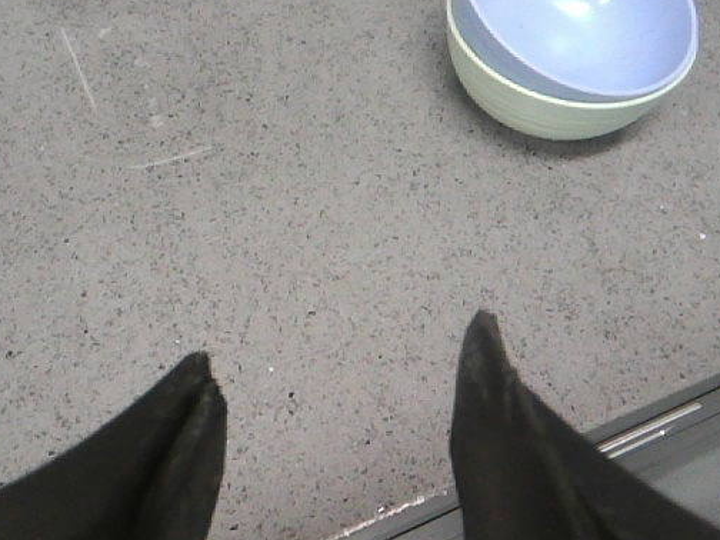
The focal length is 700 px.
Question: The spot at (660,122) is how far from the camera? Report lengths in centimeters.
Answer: 40.9cm.

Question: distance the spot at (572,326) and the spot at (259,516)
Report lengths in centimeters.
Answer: 16.8cm.

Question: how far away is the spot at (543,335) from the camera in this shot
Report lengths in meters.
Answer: 0.336m.

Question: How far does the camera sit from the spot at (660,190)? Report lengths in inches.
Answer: 15.1in.

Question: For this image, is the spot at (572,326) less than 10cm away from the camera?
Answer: No.

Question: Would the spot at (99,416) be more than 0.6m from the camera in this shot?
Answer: No.

